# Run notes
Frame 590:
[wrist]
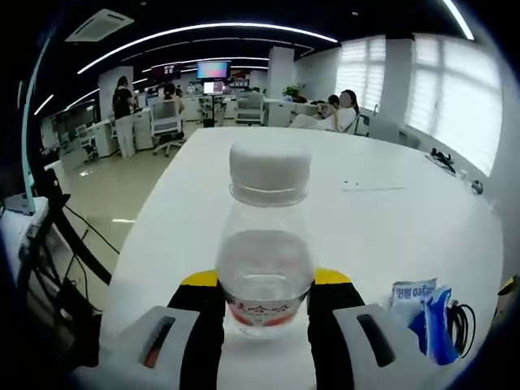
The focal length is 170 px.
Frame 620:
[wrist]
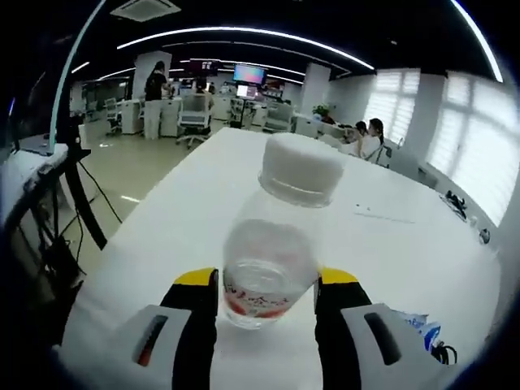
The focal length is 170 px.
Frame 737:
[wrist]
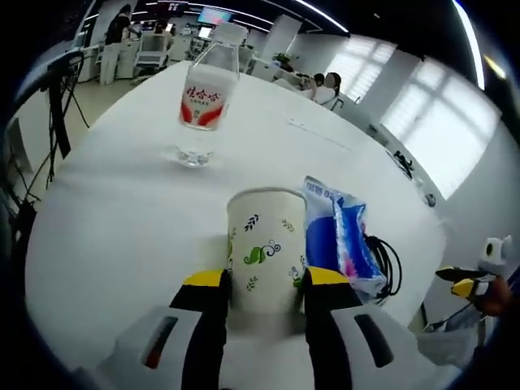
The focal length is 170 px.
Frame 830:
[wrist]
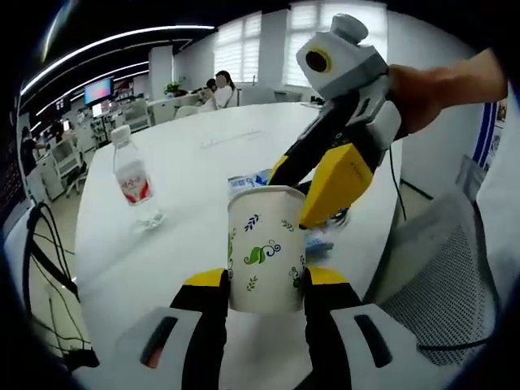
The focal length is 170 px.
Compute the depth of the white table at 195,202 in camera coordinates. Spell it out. Thirty-two centimetres
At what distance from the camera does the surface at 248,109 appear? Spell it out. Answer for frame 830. One hundred eleven centimetres
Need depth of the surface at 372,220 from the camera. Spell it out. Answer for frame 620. Thirty-six centimetres
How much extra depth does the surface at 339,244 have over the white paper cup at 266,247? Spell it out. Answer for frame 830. Fifteen centimetres
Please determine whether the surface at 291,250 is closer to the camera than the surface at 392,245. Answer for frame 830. Yes
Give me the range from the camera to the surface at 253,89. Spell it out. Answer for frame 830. Two hundred twenty-one centimetres
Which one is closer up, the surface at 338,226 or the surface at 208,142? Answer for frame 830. The surface at 338,226
